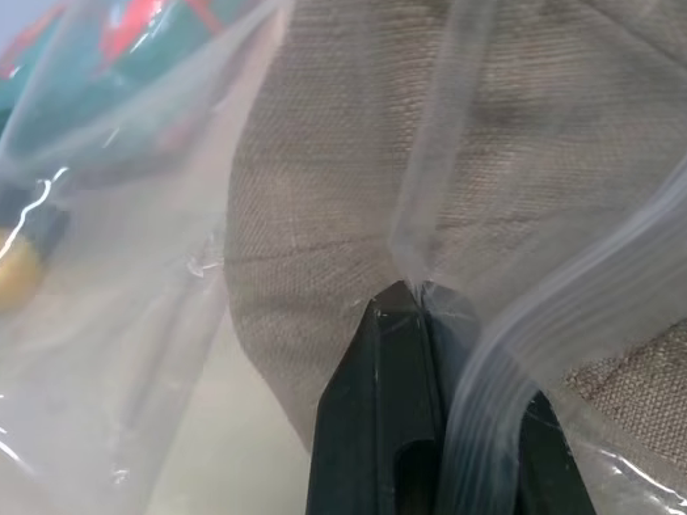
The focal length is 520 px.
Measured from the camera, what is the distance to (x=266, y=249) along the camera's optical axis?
0.348 feet

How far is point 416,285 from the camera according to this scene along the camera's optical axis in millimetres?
92

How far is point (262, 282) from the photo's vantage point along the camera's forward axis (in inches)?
4.18

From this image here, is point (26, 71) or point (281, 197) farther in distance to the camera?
point (26, 71)

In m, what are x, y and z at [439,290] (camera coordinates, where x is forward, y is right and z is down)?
(0.086, 0.016, 0.005)

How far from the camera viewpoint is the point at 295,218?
106 millimetres

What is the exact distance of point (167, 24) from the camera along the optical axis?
14.26 inches

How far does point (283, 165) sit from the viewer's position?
0.106 metres

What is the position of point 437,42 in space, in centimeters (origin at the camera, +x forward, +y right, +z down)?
(9.9, 1.8, -4.1)

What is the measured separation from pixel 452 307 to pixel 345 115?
0.044 m

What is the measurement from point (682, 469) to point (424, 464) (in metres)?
0.055

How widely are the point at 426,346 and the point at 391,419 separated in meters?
0.014

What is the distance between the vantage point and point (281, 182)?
0.107 m

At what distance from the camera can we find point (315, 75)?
0.100 m

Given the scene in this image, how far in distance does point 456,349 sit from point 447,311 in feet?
0.040

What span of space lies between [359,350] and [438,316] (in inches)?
0.59

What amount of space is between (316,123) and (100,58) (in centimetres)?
29.3

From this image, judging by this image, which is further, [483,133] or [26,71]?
[26,71]

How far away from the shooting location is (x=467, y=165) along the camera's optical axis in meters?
0.103

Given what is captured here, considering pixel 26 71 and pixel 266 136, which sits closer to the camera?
pixel 266 136

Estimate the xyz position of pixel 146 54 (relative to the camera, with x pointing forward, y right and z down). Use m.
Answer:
(0.349, -0.129, -0.134)
